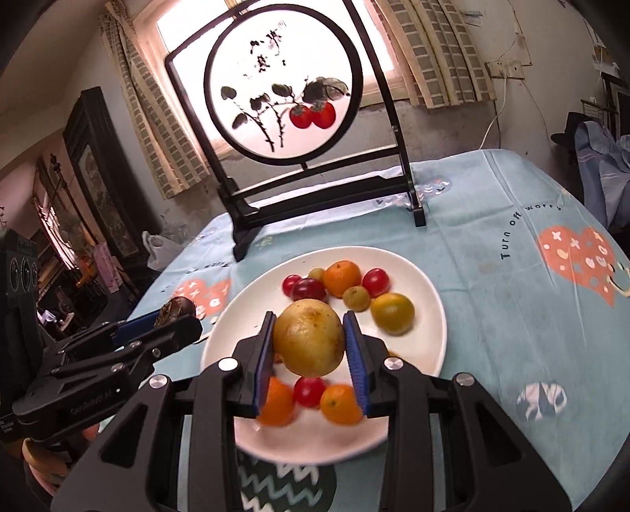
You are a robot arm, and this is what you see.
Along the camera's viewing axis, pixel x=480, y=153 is 43 centimeters out.
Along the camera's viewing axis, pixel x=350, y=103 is 30 centimeters out.
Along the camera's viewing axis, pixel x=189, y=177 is 107 centimeters out.
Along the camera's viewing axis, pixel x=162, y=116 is 87 centimeters out.
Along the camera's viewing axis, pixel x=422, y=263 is 28 centimeters out.
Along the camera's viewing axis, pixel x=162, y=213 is 141 centimeters out.
